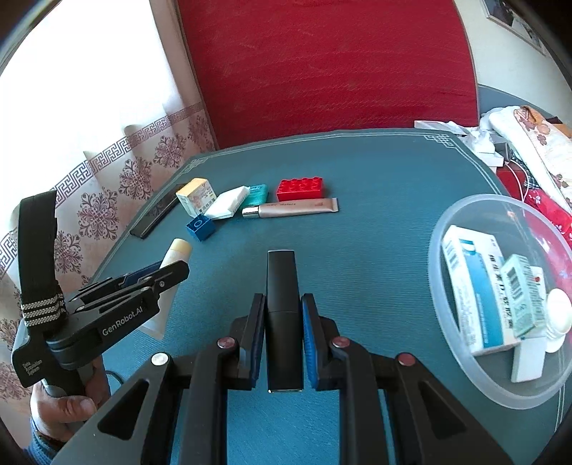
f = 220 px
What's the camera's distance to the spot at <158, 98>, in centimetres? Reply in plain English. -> The estimated depth of the spot at <158, 98> from the camera is 63.3 centimetres.
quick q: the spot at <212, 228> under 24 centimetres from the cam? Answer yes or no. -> no
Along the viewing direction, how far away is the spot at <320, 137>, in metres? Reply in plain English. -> Seen from the camera, the spot at <320, 137> lies at a depth of 0.480 metres.
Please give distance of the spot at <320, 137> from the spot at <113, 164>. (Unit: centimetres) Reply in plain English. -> The distance from the spot at <320, 137> to the spot at <113, 164> is 57.5 centimetres.
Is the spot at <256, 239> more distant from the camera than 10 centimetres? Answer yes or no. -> yes
